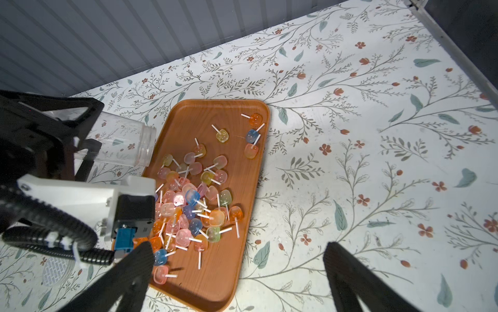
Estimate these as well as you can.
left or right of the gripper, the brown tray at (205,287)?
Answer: left
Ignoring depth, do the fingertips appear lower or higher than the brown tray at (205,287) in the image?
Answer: higher
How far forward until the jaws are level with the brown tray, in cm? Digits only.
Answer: 7.1
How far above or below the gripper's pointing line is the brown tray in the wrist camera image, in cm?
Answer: down 16.7
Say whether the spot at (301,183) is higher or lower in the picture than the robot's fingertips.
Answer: higher
